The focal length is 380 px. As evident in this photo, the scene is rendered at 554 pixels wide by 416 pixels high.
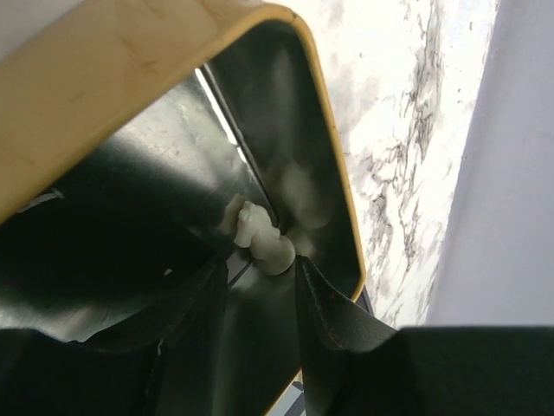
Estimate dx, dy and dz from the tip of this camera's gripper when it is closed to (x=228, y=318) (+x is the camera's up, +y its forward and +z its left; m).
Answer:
(-0.025, 0.005, 0.012)

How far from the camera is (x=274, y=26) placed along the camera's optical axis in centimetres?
6.4

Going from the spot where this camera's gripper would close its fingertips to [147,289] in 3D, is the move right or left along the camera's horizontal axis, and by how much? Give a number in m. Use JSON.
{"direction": "left", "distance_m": 0.038}

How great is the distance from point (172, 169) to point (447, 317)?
0.545m

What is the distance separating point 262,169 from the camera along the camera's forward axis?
5.45 inches

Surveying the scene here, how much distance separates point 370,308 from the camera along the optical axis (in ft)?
0.923

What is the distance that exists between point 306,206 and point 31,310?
8.9cm

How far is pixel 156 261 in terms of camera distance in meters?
0.129

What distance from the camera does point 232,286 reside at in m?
0.160

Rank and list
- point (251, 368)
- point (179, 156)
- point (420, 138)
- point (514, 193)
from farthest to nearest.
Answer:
point (514, 193) > point (420, 138) > point (251, 368) > point (179, 156)

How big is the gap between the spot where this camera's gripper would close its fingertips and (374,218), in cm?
12.7

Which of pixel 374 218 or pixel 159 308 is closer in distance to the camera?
pixel 159 308

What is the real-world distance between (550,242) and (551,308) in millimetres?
95

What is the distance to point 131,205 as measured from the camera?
0.112 metres

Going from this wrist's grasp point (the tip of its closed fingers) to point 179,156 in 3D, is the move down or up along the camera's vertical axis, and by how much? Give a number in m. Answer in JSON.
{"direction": "up", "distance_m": 0.037}

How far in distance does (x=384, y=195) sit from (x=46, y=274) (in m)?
0.199

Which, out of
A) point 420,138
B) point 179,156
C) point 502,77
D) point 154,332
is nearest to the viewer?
point 154,332

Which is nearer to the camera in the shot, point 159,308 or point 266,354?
point 159,308

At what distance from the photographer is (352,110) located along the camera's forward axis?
6.99 inches

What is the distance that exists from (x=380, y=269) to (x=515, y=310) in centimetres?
23.7

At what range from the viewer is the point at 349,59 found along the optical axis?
158 mm

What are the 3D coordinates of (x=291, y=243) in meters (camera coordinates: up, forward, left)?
(-0.015, 0.160, -0.006)

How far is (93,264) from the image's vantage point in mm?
112

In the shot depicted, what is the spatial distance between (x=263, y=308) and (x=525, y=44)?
258mm

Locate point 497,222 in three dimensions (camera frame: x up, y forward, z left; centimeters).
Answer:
(-1.4, 37.2, -22.0)

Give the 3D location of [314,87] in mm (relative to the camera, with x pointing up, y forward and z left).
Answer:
(24, 74, -7)

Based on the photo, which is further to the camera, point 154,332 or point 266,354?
point 266,354
